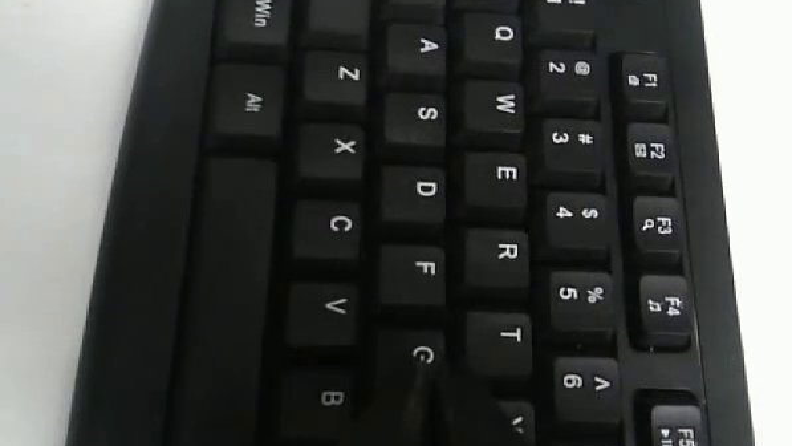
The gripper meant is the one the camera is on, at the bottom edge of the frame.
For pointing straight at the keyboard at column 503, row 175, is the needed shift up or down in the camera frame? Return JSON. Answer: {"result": "up"}
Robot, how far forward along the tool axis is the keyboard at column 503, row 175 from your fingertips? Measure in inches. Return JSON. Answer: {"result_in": 1.9}
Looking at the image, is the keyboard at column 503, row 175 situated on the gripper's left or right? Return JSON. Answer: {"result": "right"}
